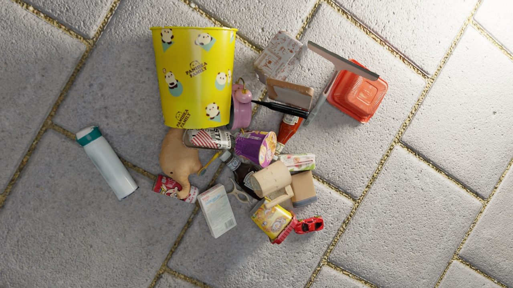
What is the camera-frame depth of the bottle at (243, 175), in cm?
116.3
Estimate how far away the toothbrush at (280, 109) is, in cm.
112.7
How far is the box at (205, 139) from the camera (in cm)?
106.1
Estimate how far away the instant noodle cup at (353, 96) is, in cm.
119.6
